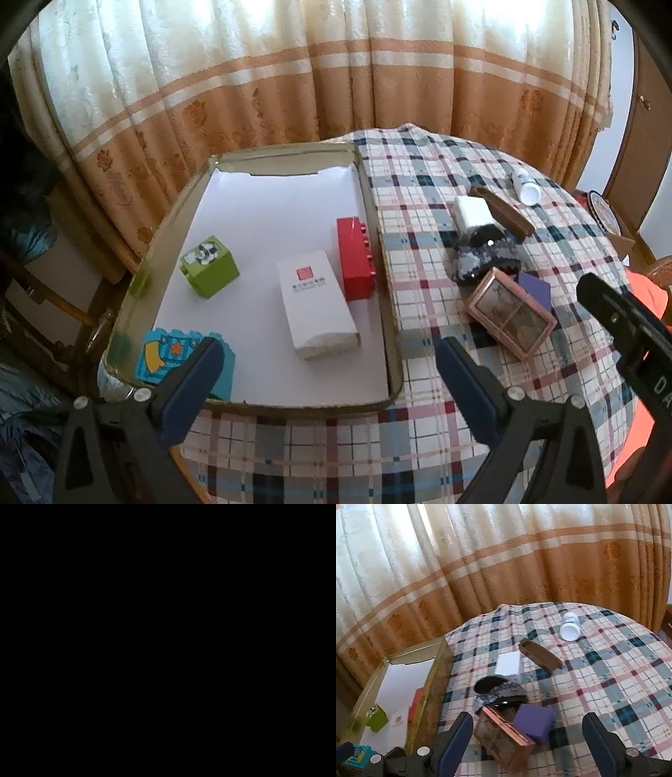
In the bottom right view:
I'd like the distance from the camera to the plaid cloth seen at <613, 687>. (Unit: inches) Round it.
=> 7 in
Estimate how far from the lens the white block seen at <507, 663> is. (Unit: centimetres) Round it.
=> 27 cm
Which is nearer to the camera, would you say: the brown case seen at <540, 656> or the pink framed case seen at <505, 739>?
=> the pink framed case
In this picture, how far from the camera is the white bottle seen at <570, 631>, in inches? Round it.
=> 11 in
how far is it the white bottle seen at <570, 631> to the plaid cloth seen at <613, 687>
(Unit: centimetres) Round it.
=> 13 cm
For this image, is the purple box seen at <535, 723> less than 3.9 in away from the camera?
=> no
